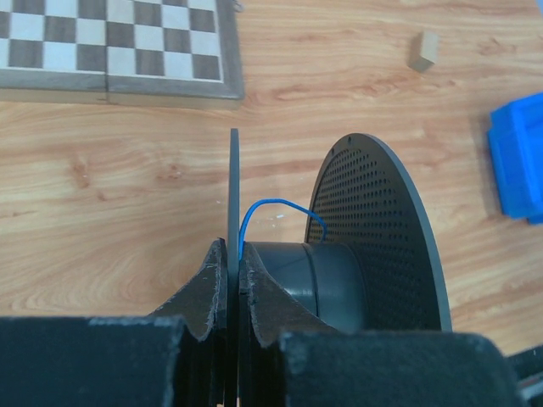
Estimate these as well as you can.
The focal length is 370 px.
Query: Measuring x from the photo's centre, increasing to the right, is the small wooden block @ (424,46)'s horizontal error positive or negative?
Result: Positive
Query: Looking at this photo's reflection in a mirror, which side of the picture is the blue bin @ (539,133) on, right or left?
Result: Left
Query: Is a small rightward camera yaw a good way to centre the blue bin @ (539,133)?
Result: Yes
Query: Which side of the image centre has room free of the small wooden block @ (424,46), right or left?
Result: Left
